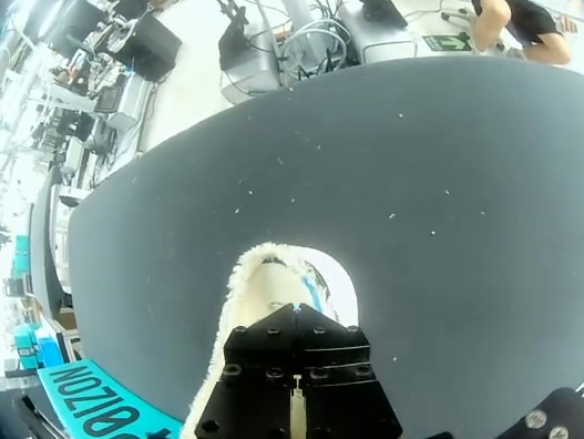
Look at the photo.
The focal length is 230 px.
Q: Is pixel (208, 105) farther from the camera than pixel (477, 272), or is it the other way around?
A: pixel (208, 105)
Q: Measure the straight-line distance from pixel (470, 224) to pixel (477, 272). [cm] Leave out the unit.
A: 3.4
Q: Let me check the distance from pixel (135, 285) to pixel (234, 266). [cm] Leave out the unit.
A: 16.0
Q: Compute the depth of pixel (470, 224) in camera coordinates. [cm] Leave out the unit.
A: 12.8
Q: Pixel (307, 334) and pixel (168, 285): distance? [cm] Leave out the unit.
A: 18.4
Q: For this image, determine the depth of pixel (168, 285). [cm] Leave out the unit.
A: 21.1
